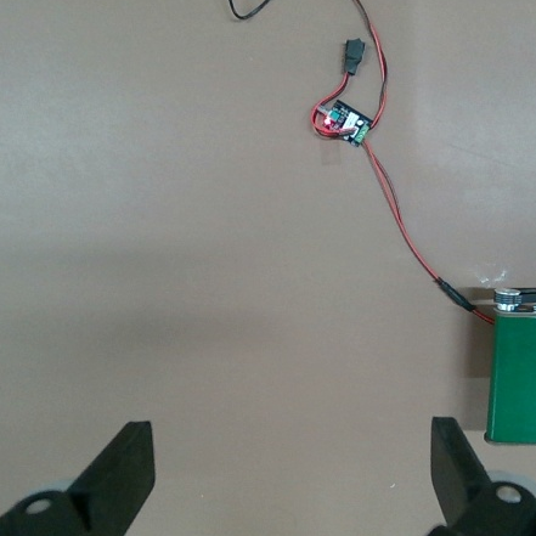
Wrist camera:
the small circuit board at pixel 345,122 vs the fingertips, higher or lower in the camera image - higher
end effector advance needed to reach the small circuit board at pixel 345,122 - 398 millimetres
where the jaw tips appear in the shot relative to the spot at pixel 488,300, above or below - below
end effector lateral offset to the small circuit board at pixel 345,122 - 34 millimetres right
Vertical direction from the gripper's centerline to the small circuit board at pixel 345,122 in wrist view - up
